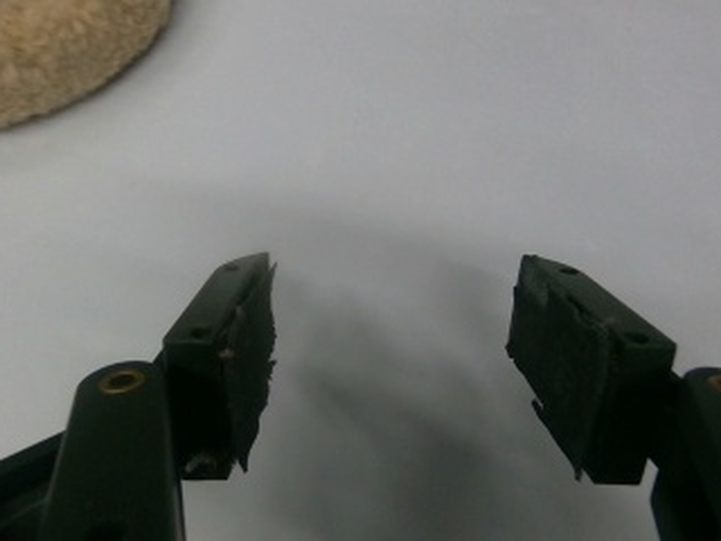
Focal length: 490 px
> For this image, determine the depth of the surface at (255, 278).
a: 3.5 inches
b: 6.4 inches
a
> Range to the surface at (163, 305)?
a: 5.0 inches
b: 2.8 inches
a
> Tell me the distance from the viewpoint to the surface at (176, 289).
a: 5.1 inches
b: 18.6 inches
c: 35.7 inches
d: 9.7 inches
a
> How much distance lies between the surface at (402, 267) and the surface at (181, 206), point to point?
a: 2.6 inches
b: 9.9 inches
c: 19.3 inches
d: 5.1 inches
a
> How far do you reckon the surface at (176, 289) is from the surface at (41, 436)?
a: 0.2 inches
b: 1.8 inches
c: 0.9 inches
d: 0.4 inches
b
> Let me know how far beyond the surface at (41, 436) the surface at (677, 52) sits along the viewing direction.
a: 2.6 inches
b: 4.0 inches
a
